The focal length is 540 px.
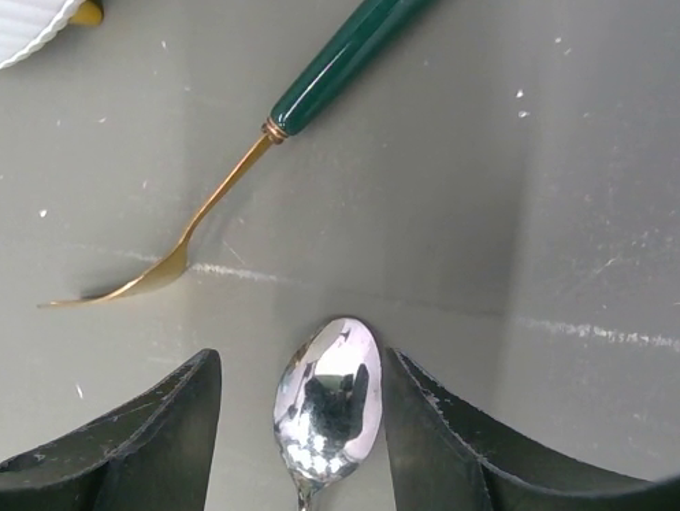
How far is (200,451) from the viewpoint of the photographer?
11.5cm

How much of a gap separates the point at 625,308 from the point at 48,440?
0.224 meters

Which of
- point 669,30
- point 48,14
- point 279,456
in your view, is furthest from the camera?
point 279,456

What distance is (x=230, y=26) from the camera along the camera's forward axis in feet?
0.537

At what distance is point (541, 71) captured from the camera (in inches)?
5.61

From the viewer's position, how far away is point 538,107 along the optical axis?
144 mm

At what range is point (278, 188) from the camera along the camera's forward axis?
0.168 meters

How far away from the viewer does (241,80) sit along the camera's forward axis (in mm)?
166

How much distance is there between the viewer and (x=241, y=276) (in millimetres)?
178

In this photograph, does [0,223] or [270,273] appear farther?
[0,223]

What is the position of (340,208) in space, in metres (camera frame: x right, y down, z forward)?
(0.000, -0.014, 0.164)

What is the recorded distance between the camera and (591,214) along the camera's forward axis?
0.475ft

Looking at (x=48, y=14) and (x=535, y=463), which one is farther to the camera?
(x=48, y=14)

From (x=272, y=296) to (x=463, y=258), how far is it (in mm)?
62

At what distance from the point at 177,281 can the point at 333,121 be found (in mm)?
78

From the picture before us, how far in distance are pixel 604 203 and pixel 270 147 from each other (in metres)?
0.094

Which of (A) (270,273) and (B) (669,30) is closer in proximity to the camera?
(B) (669,30)

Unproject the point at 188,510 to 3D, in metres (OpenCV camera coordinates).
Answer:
(-0.031, 0.051, 0.103)

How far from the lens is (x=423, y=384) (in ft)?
0.373

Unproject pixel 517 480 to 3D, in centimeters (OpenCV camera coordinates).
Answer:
(2.1, 2.7, 6.3)

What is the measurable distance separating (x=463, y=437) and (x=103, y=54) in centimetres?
16.6

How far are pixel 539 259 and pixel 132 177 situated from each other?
0.134 meters

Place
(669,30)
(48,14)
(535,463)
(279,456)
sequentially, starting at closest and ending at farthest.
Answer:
1. (535,463)
2. (669,30)
3. (48,14)
4. (279,456)
